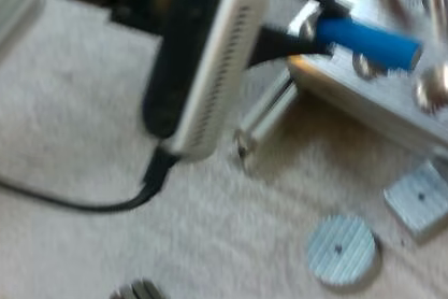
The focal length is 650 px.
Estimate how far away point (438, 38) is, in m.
0.452
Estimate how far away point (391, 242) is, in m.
0.468
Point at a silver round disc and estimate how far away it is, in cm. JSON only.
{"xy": [343, 256], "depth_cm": 44.8}
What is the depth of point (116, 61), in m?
0.627
